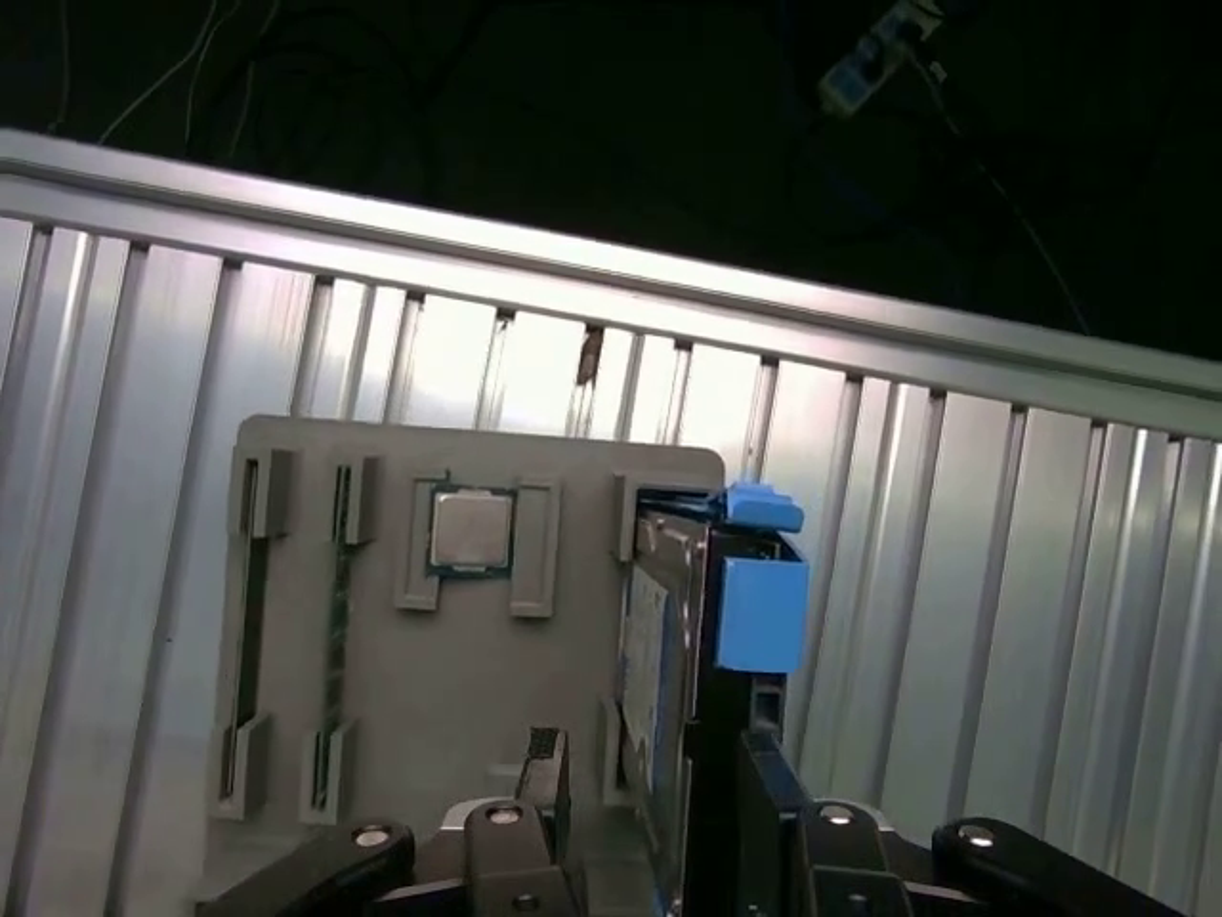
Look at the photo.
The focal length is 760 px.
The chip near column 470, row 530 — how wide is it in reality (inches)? 1.3in
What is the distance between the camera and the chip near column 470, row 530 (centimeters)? 31.3cm
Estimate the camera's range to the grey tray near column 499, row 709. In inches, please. 12.6in
